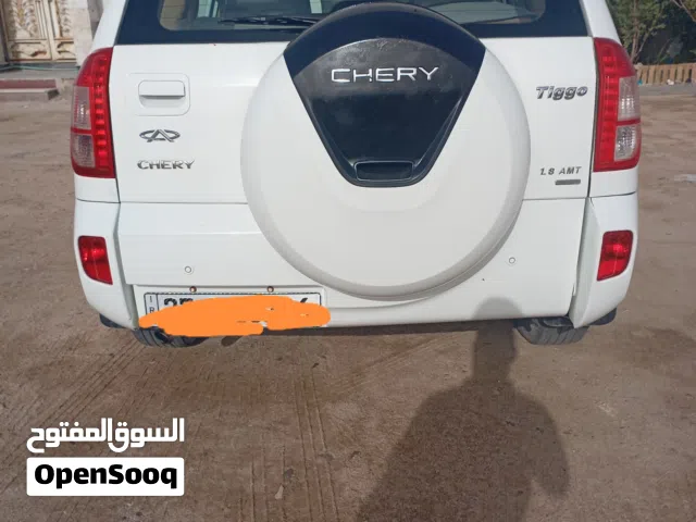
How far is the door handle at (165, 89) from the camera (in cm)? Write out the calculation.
Opposite edges: (138, 89), (186, 89)
Actual size ≈ 13.3 cm
Apparent size = 186 - 138 = 48 px
Focal length ≈ 700 px
Distance = focal length × actual size / apparent size = 700 × 13.3 / 48 = 194.0 cm
